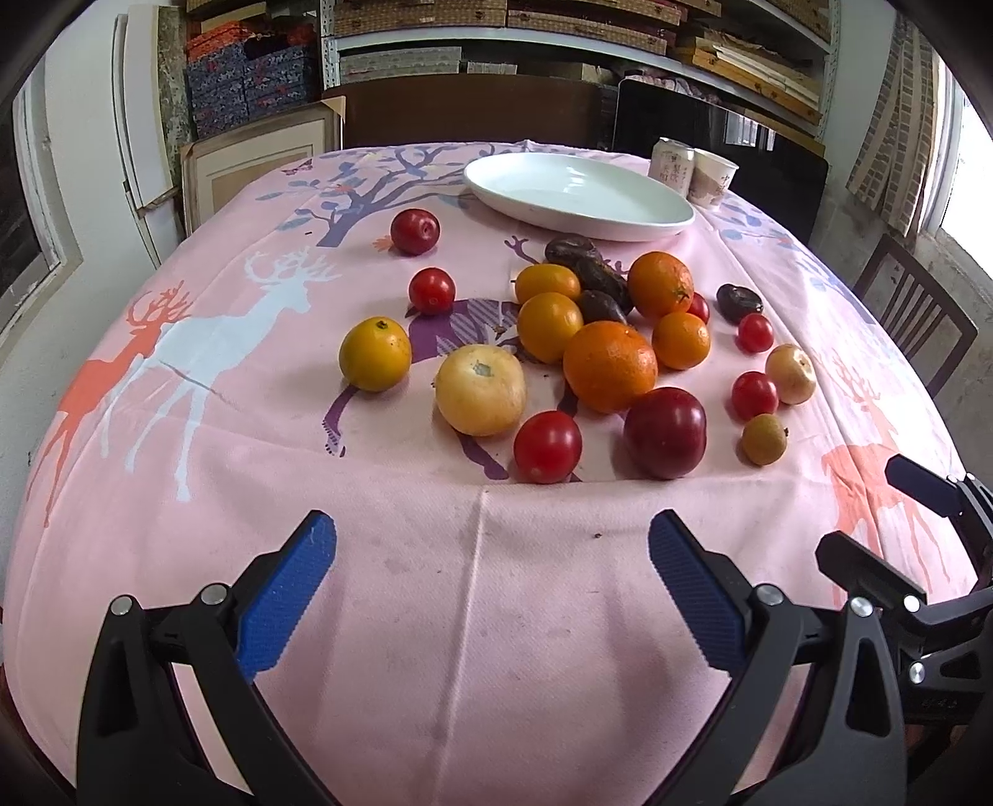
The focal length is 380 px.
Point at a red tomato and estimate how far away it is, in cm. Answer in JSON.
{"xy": [548, 445], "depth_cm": 15.0}
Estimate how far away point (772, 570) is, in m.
0.13
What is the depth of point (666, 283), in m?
0.20
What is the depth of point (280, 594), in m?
0.07
